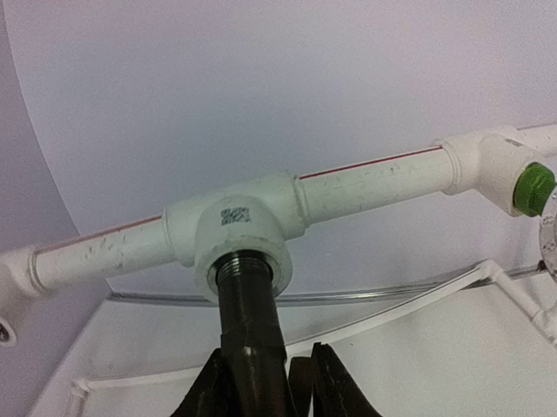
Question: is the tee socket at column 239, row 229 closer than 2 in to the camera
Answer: Nope.

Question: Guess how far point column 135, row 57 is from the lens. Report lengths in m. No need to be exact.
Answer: Approx. 0.44 m.

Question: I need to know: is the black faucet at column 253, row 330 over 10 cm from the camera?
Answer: Nope.

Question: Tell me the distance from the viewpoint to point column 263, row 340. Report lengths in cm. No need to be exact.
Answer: Approx. 8 cm.

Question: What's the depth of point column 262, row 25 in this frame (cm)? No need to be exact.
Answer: Approx. 39 cm.

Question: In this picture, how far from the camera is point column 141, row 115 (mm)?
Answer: Approx. 497 mm.

